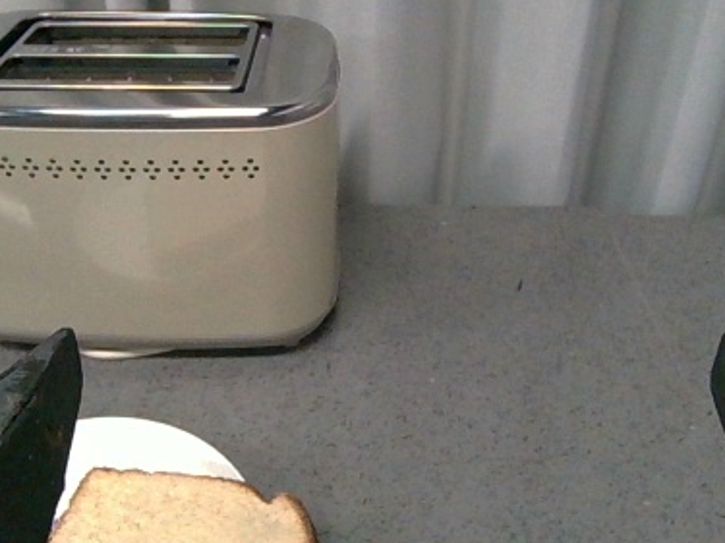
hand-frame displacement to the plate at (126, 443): 114 mm to the left, 267 mm down, 215 mm forward
